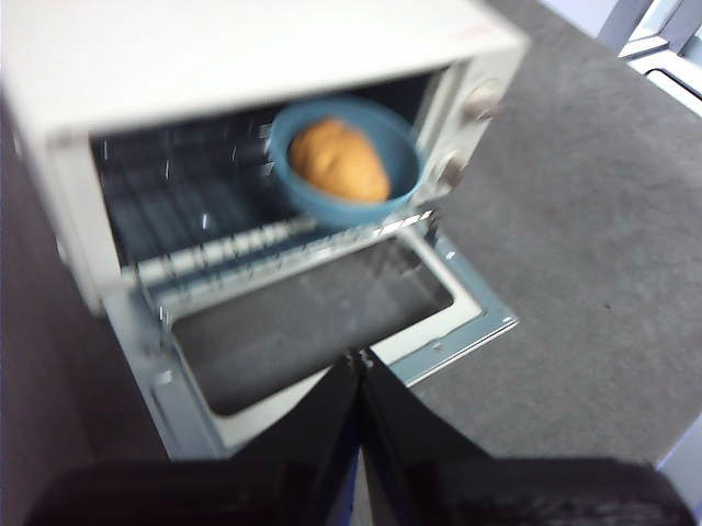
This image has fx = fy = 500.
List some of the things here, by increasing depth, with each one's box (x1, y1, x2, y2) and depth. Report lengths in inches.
orange bread roll: [288, 118, 390, 203], 14.9 in
white toaster oven: [2, 0, 526, 458], 16.5 in
blue bowl: [269, 96, 422, 228], 16.7 in

